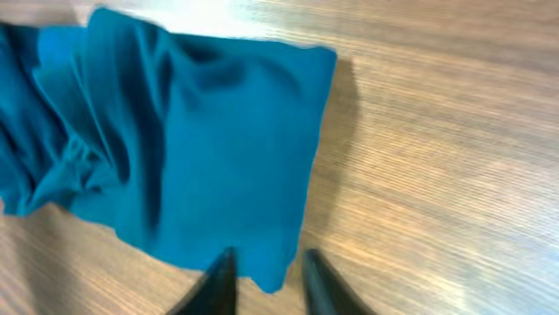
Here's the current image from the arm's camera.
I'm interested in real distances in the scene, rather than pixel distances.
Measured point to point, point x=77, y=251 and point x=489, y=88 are 41.9 cm apart.
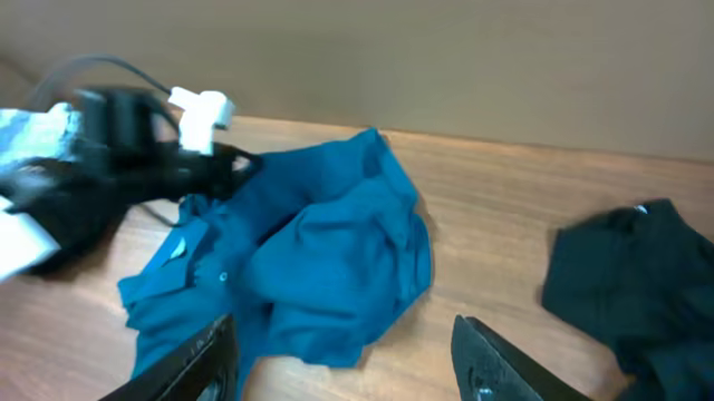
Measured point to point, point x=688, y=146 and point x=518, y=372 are 51.4 cm apart.
